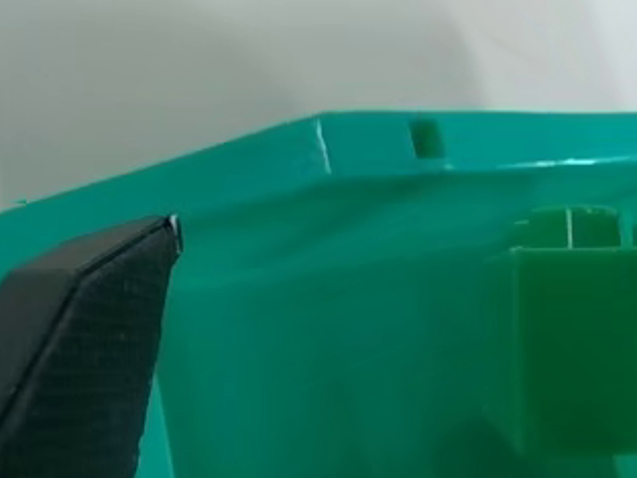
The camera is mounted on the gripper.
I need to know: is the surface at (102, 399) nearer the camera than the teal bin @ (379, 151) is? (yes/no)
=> Yes
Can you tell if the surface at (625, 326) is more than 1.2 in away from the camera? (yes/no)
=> Yes
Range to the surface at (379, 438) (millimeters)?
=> Around 209 mm.
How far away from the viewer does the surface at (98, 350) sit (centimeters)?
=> I'd say 7.9 cm.
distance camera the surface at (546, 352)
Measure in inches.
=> Depth: 3.2 in.
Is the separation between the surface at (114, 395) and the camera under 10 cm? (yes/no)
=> Yes
